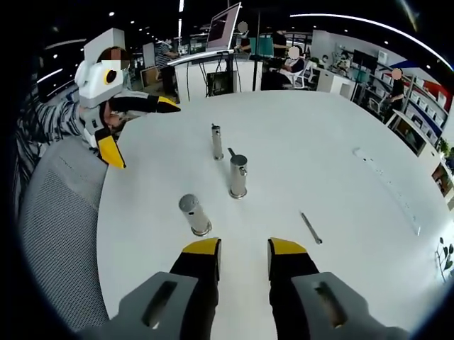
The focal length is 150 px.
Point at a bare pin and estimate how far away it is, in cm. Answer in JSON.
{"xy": [193, 214], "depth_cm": 13.4}
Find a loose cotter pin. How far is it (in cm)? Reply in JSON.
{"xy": [311, 228], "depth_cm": 17.6}
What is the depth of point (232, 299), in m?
0.120
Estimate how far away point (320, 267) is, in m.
0.138
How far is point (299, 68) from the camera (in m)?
1.877
